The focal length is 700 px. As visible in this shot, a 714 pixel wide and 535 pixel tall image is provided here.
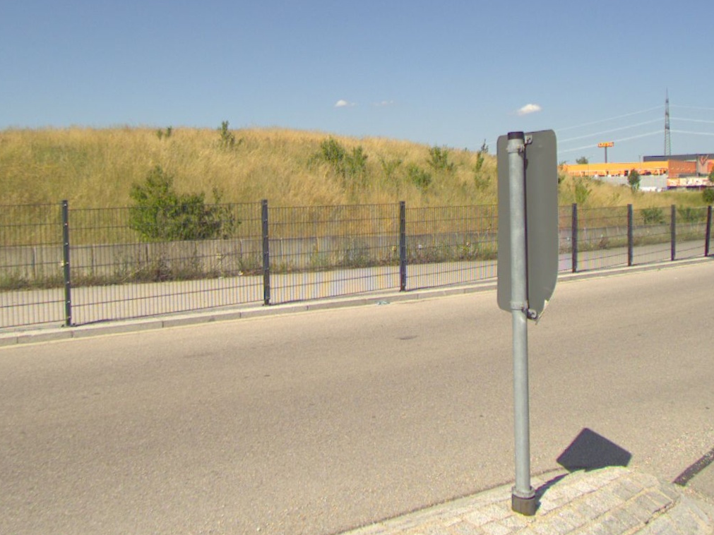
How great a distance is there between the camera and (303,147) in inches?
1156

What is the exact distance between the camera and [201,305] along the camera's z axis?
9403 millimetres

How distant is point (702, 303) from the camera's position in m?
10.6

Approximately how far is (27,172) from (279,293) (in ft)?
32.1

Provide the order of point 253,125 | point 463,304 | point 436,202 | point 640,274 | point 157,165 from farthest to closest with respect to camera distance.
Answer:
point 253,125 → point 436,202 → point 157,165 → point 640,274 → point 463,304

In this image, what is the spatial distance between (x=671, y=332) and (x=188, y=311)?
5.59m

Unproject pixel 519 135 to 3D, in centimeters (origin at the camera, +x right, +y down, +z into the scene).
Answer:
(66, -52, 288)

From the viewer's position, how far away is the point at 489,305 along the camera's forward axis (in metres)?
9.88

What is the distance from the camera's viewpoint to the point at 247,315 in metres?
8.52

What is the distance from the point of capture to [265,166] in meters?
23.5

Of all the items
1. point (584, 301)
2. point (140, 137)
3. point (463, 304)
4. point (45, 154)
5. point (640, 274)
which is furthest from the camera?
point (140, 137)

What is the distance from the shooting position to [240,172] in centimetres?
2294

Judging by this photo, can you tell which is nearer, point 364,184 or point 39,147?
point 39,147

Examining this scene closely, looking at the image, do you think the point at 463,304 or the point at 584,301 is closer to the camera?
the point at 463,304

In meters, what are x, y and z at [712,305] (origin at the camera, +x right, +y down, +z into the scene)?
(5.07, 0.51, 10.52)

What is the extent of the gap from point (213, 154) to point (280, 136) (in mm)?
9540

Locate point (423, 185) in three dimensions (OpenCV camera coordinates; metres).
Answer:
(2.72, -3.28, 29.26)

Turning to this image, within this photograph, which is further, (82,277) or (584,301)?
(82,277)

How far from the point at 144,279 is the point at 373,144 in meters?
24.5

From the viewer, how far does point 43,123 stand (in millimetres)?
23049

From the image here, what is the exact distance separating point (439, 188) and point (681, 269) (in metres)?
15.6

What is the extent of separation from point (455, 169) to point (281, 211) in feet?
51.5

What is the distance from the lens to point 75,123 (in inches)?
976
